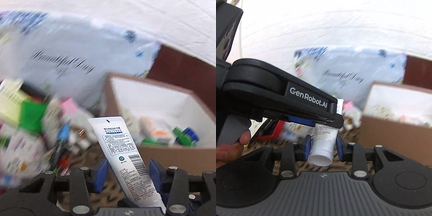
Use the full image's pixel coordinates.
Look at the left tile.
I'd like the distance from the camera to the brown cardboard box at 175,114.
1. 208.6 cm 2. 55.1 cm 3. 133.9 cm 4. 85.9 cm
2
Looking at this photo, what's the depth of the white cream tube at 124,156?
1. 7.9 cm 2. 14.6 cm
2
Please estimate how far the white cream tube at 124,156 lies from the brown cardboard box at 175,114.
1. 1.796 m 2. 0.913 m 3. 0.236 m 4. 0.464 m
4
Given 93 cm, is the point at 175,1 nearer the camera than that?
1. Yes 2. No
1
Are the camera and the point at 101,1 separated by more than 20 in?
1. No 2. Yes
1
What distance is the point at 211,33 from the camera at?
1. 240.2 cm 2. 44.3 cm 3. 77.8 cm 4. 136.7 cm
2
